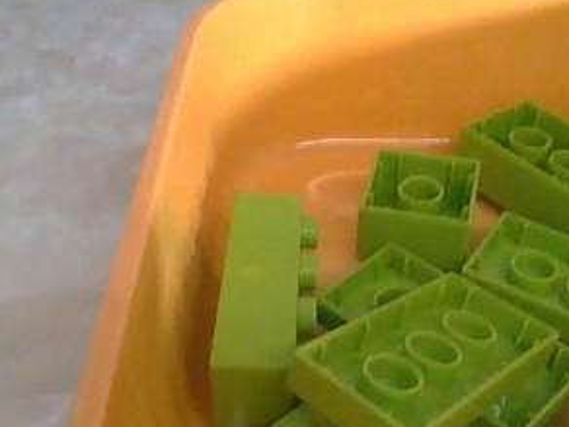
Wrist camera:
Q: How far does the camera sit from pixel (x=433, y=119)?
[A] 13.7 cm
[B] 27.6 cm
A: B
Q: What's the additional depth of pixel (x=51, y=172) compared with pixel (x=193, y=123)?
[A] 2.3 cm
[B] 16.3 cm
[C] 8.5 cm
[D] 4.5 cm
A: C
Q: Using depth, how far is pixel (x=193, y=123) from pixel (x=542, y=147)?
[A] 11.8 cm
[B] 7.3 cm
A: A
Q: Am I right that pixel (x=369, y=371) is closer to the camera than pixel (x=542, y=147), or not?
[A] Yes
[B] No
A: A
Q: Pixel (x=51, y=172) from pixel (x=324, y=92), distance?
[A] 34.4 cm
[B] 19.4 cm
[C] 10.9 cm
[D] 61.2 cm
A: C
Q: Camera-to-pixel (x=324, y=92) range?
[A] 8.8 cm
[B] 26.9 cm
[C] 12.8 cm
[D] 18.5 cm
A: B
